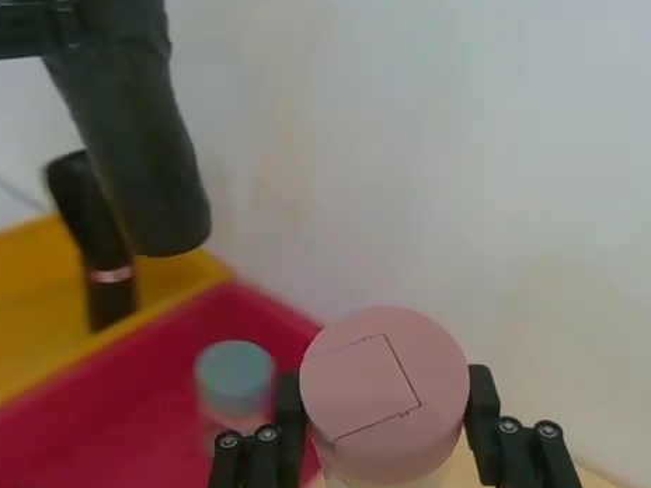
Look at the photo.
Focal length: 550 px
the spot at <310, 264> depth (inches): 17.0
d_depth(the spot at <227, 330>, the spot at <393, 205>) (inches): 4.0
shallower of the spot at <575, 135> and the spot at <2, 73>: spot at <575, 135>
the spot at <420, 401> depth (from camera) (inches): 6.0
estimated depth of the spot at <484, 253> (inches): 13.5
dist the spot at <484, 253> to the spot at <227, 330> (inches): 9.3
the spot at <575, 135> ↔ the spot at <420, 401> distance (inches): 8.0
